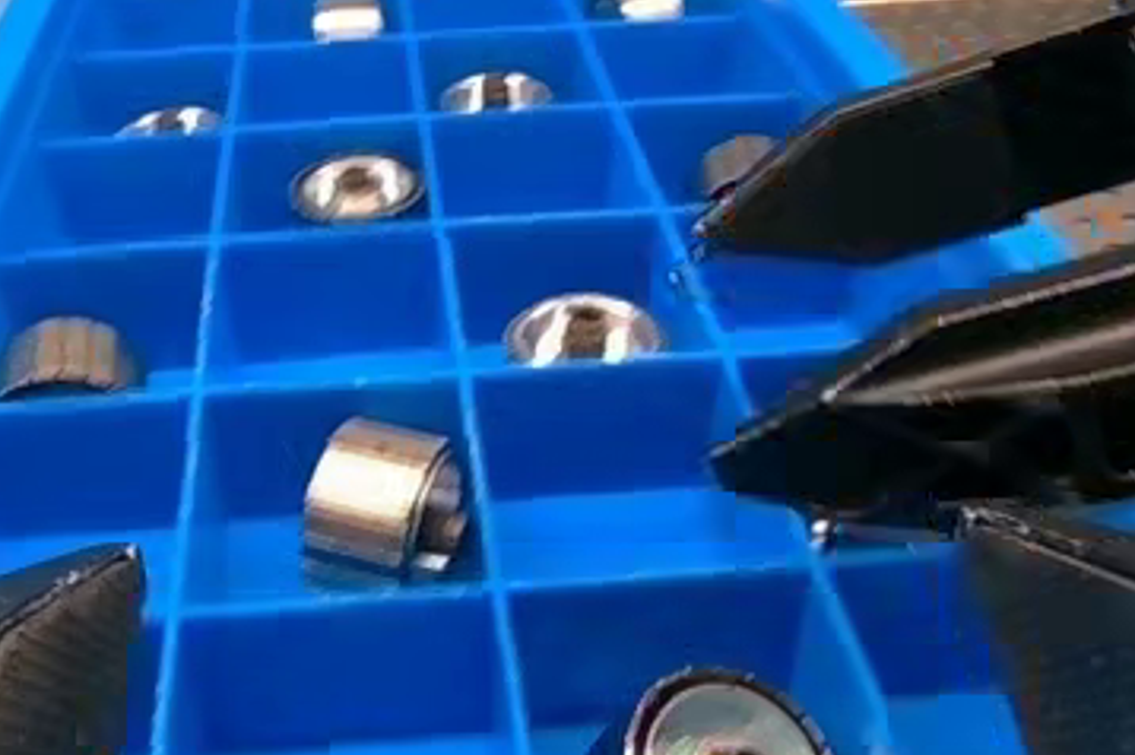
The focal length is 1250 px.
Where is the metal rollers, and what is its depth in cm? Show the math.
Location: (378, 496)
Edge pixels: (309, 486), (470, 522)
Apparent span = √((470 - 309)² + (522 - 486)²) = 165 px
True span ≈ 3.0 cm
Depth = focal length × true span / apparent span = 1250 × 3.0 / 165 = 22.7 cm
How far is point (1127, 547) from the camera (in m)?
0.09
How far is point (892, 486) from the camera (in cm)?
13.2
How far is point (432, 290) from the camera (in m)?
0.28
